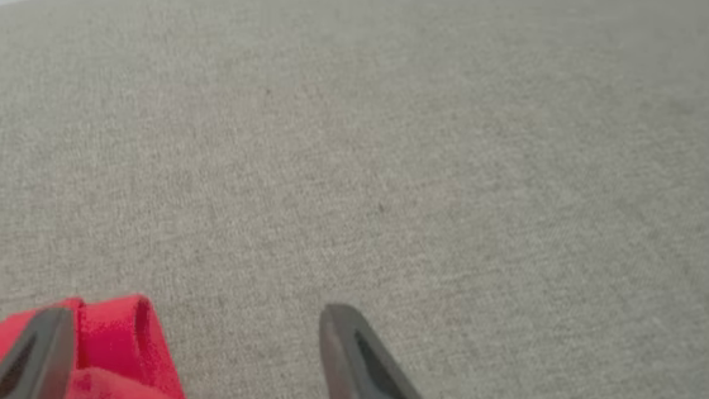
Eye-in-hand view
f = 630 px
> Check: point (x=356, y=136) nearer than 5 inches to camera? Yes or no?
no
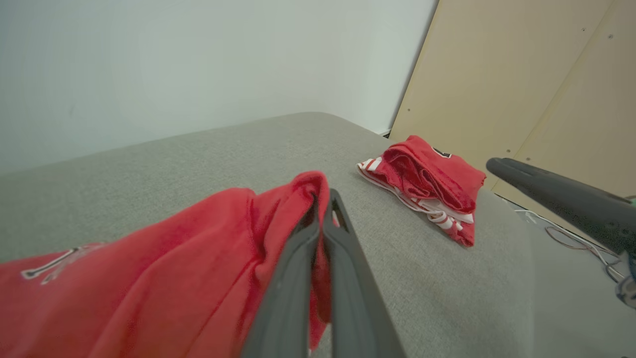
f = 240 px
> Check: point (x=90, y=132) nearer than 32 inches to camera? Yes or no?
yes
